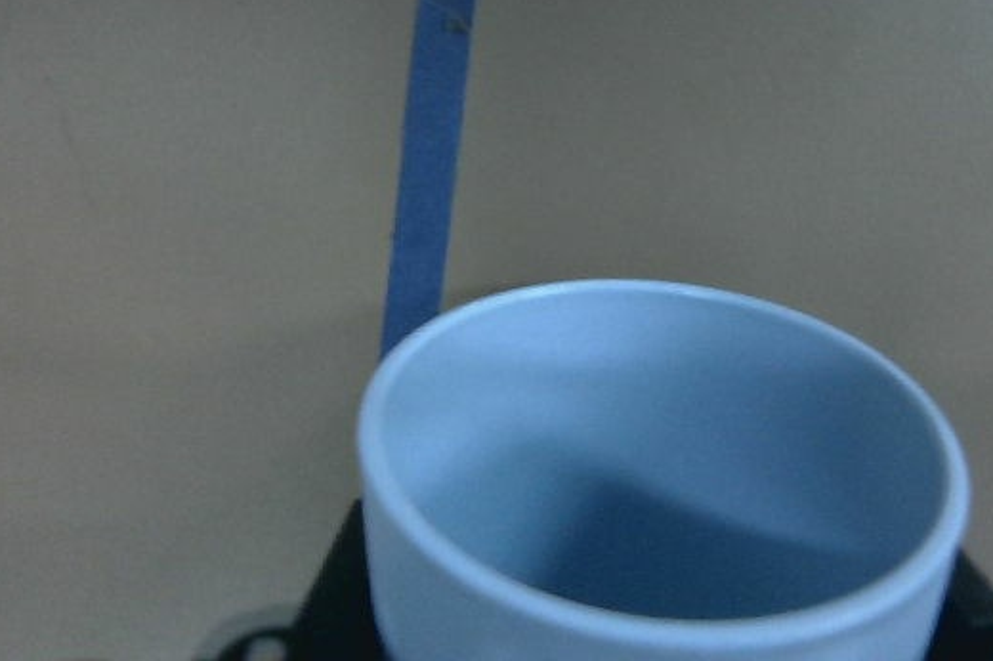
How far does the cup lie from the point of view of this shot, in metres? A rough figure will do. -> 0.16
Side of the cup with respect to the end effector: left or right? -> right
wrist view, how much up or down to line the jaws with the cup, in metres? A rough figure will do. Use signs: + is down. -> -0.01
